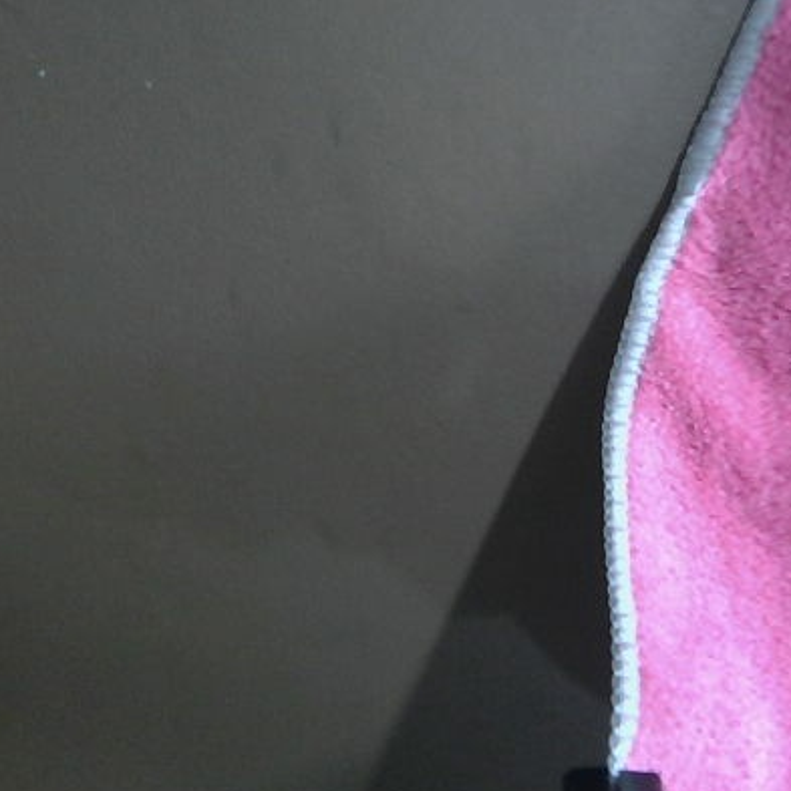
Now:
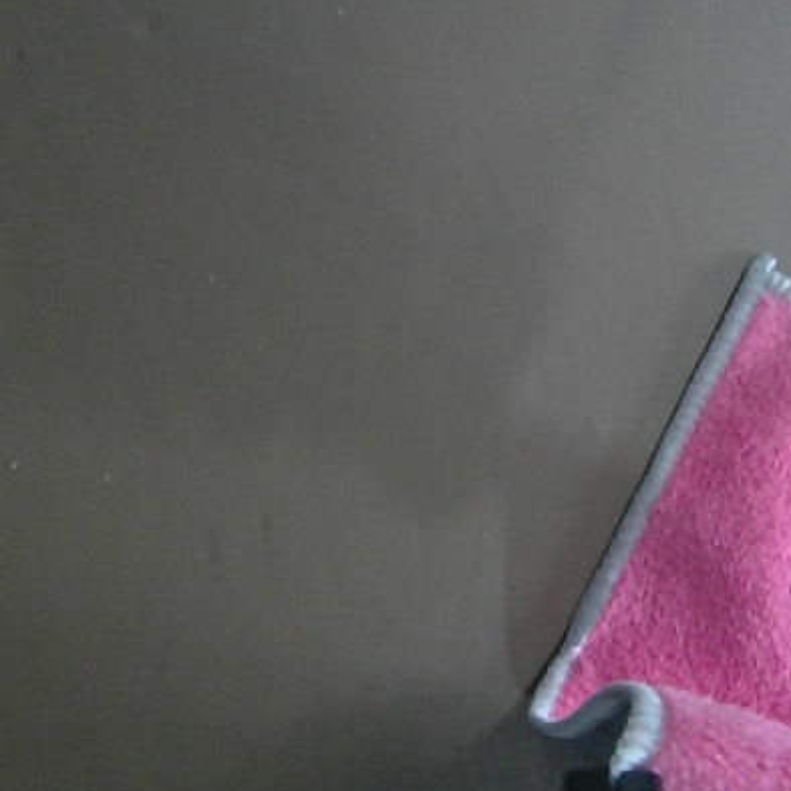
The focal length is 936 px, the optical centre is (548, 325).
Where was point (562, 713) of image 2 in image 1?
[678, 275]
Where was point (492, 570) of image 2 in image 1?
[585, 122]
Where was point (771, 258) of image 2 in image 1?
out of view
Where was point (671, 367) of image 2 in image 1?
out of view
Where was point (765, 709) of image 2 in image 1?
out of view
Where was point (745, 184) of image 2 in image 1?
out of view
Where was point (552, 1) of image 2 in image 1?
out of view
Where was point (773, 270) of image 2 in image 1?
out of view
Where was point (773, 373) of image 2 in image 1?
out of view
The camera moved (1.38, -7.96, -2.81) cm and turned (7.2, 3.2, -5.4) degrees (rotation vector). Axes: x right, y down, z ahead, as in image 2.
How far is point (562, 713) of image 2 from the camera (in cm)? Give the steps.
Same point in image 1: (678, 275)
Lens distortion: small
Without the rotation = (678, 275) rotated by (-7.2, -3.2, 5.4) degrees = (624, 403)
Shift in y = 403 − 713 = -310 px
Pixels from centre = 403 − 325 = 78 px
Depth = (focal length × move down − pixels from centre × move ahead) / shift = (936 × (-7.96) − 78 × (-2.81)) / (-310) = (-7450.56 − (-219.18)) / (-310) = -7231.38 / (-310) = 23.3 cm
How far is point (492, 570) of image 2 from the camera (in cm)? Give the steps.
Same point in image 1: (585, 122)
Lens distortion: small
Without the rotation = (585, 122) rotated by (-7.2, -3.2, 5.4) degrees = (546, 244)
Shift in y = 244 − 570 = -326 px
Pixels from centre = 244 − 325 = -81 px
Depth = (focal length × move down − pixels from centre × move ahead) / shift = (936 × (-7.96) − (-81) × (-2.81)) / (-326) = (-7450.56 − 227.61) / (-326) = -7678.17 / (-326) = 23.6 cm
